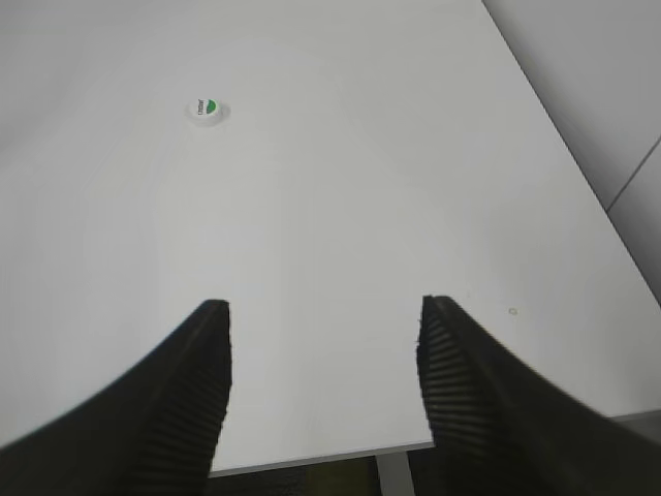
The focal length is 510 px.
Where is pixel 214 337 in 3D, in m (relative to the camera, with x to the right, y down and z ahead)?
(-0.024, 0.022, 0.102)

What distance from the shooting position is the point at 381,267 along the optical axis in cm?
41.2

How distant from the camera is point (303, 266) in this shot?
0.410 m

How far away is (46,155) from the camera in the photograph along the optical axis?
1.573ft

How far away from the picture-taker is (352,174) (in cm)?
47.0

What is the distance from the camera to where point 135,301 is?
1.261 ft

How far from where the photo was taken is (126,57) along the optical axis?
21.82 inches

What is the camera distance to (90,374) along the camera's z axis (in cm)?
35.1

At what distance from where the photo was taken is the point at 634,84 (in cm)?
43.7

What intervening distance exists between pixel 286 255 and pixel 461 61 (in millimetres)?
325

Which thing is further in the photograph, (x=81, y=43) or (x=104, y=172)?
(x=81, y=43)

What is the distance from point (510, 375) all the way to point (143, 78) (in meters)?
0.540

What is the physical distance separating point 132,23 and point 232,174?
26.5cm

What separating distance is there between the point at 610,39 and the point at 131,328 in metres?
0.472

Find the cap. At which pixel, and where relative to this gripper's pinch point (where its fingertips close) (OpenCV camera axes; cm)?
(206, 107), offset (-12.6, -14.6, 38.7)

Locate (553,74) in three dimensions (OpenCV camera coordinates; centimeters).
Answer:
(23.7, -16.6, 55.1)

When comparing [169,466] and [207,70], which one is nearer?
[169,466]

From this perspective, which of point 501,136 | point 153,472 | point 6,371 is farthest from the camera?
point 501,136
